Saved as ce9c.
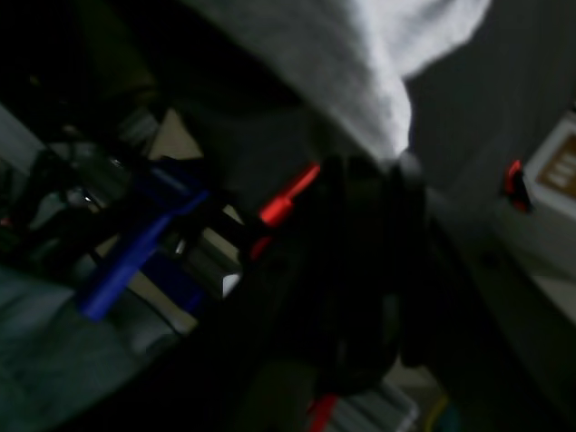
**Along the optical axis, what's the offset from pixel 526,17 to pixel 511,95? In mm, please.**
Along the depth axis, pixel 511,95 lies beyond pixel 526,17 by 87 millimetres.

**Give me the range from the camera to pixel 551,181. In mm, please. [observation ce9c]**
Pixel 551,181 is at a depth of 1963 millimetres.

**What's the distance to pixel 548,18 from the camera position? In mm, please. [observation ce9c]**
Pixel 548,18 appears at a camera distance of 522 millimetres.

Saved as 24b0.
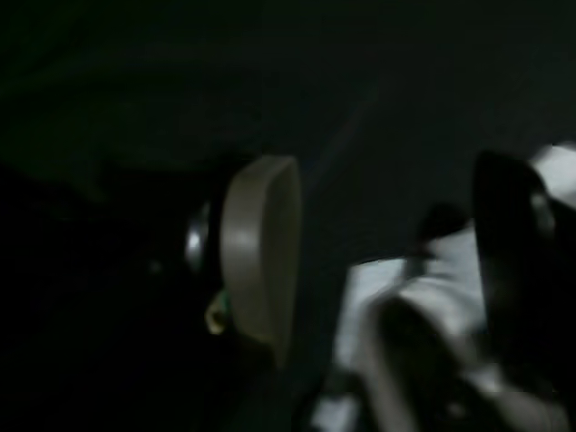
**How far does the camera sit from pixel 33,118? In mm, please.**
Pixel 33,118 lies at roughly 357 millimetres from the camera.

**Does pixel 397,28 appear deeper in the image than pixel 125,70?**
nope

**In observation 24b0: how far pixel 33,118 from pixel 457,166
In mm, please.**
Measured point to point, pixel 33,118 and pixel 457,166 are 276 millimetres apart.

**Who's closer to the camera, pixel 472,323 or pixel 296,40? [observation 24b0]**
Of pixel 472,323 and pixel 296,40, the lower depth value goes to pixel 472,323.

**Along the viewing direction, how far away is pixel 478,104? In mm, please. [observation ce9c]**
The distance from the camera to pixel 478,104 is 505 millimetres.

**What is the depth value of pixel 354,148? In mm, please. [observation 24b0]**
The estimated depth of pixel 354,148 from the camera is 268 millimetres.

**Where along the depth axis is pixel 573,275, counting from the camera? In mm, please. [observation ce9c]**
The range from the camera to pixel 573,275 is 2011 millimetres.

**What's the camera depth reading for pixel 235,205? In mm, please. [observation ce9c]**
Relative to the camera, pixel 235,205 sits at a depth of 326 millimetres.

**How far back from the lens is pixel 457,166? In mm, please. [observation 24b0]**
Looking through the camera, pixel 457,166 is about 245 millimetres away.

